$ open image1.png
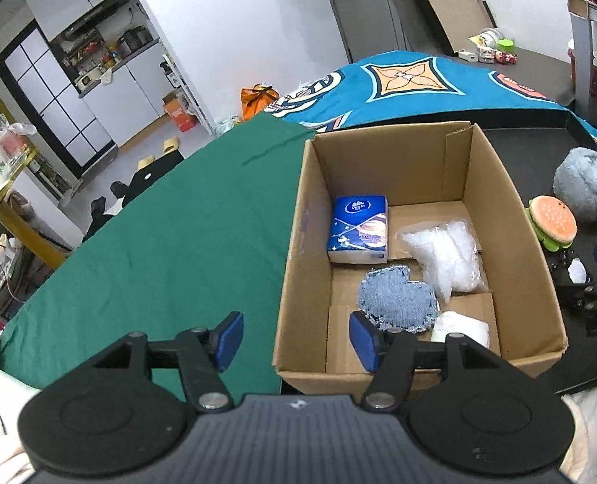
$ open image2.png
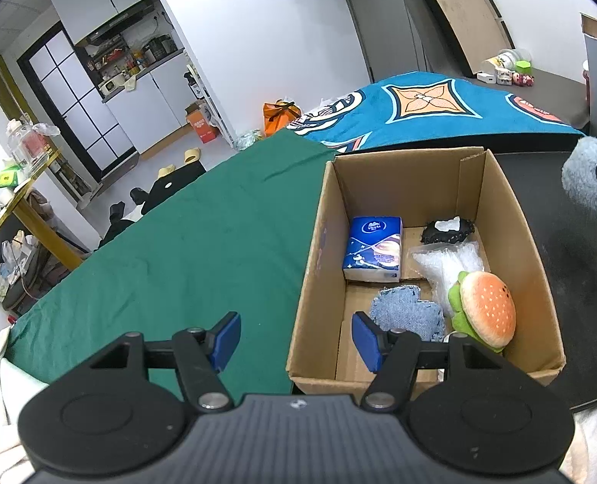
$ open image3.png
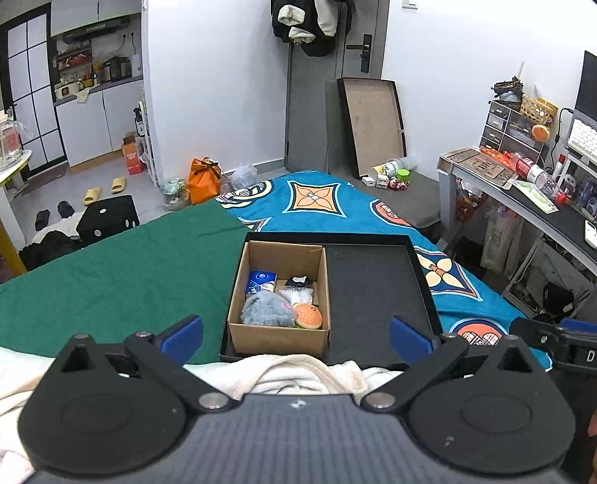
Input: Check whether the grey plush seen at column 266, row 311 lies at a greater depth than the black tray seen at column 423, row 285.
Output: No
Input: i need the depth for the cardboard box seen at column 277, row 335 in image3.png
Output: About 403 millimetres
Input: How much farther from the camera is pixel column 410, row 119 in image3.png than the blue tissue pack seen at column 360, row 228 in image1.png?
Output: 895 millimetres
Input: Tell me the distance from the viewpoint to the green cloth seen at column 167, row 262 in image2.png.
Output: About 433 millimetres
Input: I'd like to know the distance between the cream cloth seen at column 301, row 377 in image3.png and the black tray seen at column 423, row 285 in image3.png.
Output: About 357 millimetres
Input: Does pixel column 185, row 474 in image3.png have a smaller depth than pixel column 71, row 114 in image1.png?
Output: Yes
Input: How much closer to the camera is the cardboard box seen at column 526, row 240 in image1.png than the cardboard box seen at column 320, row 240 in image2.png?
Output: 68 millimetres
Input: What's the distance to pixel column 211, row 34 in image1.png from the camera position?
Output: About 1080 millimetres
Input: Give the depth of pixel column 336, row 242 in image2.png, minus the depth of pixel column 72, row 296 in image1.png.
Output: -187 millimetres
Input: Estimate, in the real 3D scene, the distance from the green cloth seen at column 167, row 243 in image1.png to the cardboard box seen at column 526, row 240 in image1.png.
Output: About 438 millimetres
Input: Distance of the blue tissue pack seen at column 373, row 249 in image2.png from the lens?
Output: About 255 millimetres
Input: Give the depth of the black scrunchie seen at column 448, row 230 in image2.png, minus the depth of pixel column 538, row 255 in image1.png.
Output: 120 millimetres
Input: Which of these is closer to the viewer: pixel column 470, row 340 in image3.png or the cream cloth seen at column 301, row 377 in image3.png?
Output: The cream cloth seen at column 301, row 377 in image3.png
